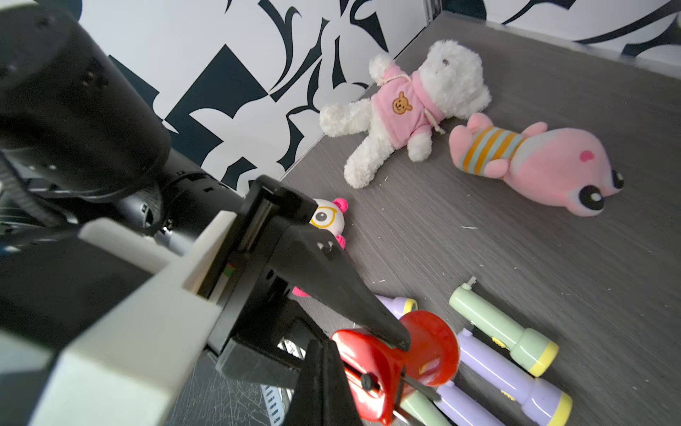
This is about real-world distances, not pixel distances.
Query: The point at [128, 66] from the point at [542, 327], distance?
Result: About 795 mm
Query: camera distance: the point at [56, 399] less than the point at [64, 91]?
Result: Yep
Query: What distance separates the point at [292, 121] from the camera?
Result: About 682 mm
